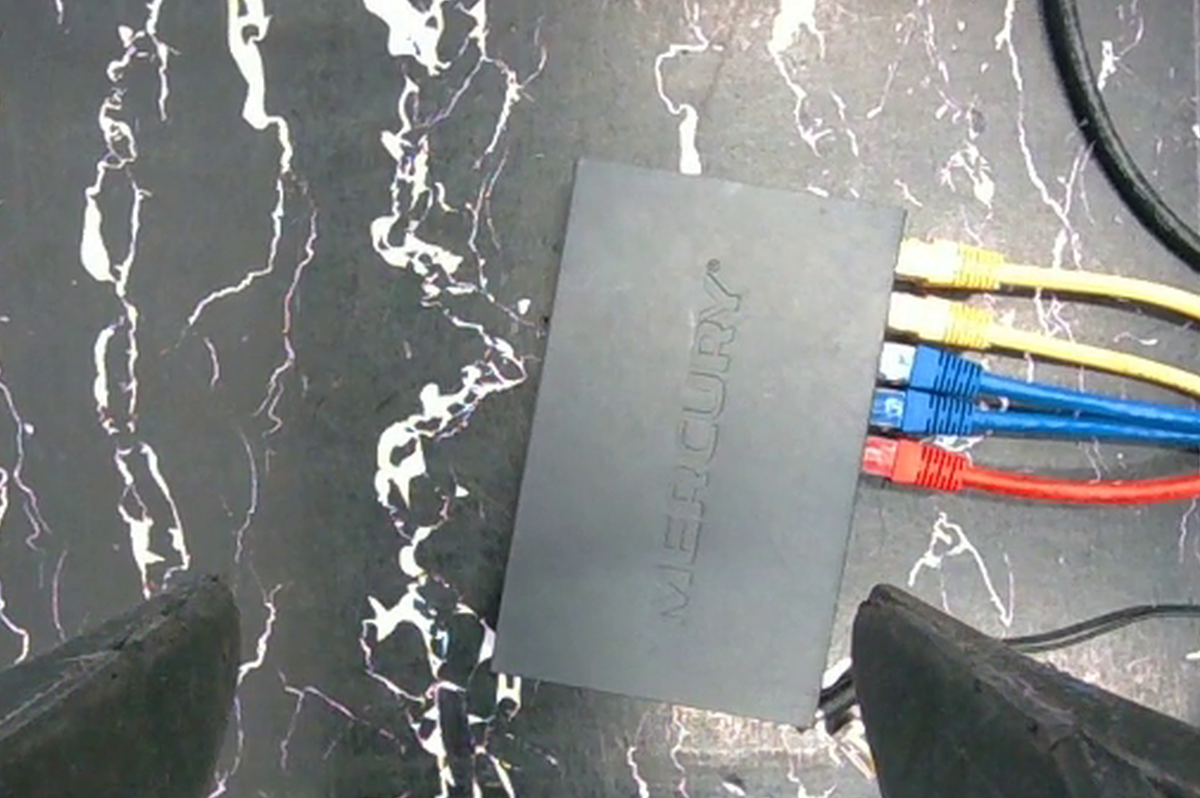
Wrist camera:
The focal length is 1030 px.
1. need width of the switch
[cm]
Around 9.9 cm, I'd say.
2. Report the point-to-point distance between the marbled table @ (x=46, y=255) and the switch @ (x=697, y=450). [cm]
Roughly 22.6 cm in a straight line.
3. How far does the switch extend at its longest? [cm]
It comes to about 15.6 cm.
